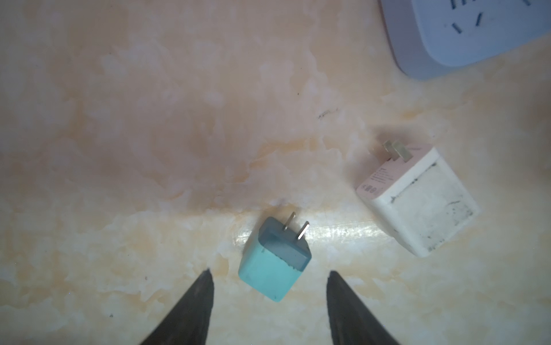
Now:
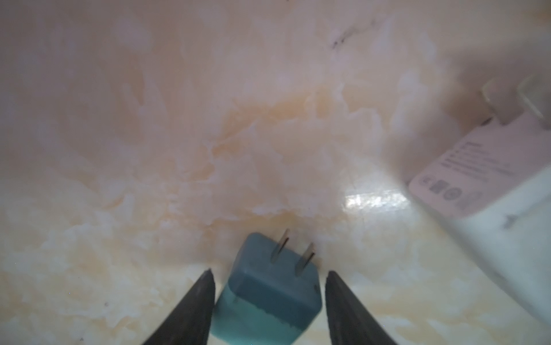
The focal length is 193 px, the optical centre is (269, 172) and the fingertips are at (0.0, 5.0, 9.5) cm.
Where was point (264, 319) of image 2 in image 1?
[278, 263]
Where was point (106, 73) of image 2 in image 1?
[192, 116]
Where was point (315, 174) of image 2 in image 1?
[307, 181]
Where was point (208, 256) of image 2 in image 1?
[235, 235]
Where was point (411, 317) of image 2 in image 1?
[363, 277]
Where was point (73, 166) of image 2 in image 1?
[151, 169]
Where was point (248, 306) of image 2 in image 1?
[270, 254]
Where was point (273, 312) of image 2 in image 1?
[284, 259]
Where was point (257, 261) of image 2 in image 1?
[274, 228]
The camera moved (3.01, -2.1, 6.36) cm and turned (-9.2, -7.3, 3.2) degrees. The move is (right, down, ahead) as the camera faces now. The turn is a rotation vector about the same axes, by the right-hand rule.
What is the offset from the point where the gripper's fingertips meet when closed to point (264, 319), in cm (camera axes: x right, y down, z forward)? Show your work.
In image 1: (278, 263)
Lens distortion: small
Without the rotation = (278, 263) rotated by (9.2, 7.3, -3.2) degrees = (306, 227)
Parallax in y = 227 − 319 = -92 px
Pixels from centre = 227 − 172 = 55 px
Depth = (focal length × move down − pixels from centre × move ahead) ÷ parallax = (193 × (-2.1) − 55 × 6.36) ÷ (-92) = (-405.3 − 349.8) ÷ (-92) = -755.1 ÷ (-92) = 8.2 cm
Right of the camera ≈ -0.2 cm
Down from the camera ≈ 5.9 cm
Offset = (right, down, depth) − fingertips = (-0.2, 5.9, 8.2) − (0.0, 5.0, 9.5) = (-0.2, 0.9, -1.3) cm
Between the fingers? yes
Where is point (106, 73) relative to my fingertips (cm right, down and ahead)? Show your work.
In image 1: (192, 116)
Lens distortion: small
Without the rotation = (192, 116) rotated by (9.2, 7.3, -3.2) degrees = (212, 88)
Parallax in x = 212 − 106 = 106 px
Pixels from centre = 212 − 269 = -57 px
Depth = (focal length × move right − pixels from centre × move ahead) ÷ parallax = (193 × 3.01 − (-57) × 6.36) ÷ 106 = (580.93 − (-362.52)) ÷ 106 = 943.45 ÷ 106 = 8.9 cm
Right of the camera ≈ -7.5 cm
Down from the camera ≈ -4.3 cm
Offset = (right, down, depth) − fingertips = (-7.5, -4.3, 8.9) − (0.0, 5.0, 9.5) = (-7.5, -9.3, -0.6) cm
Between the fingers? no
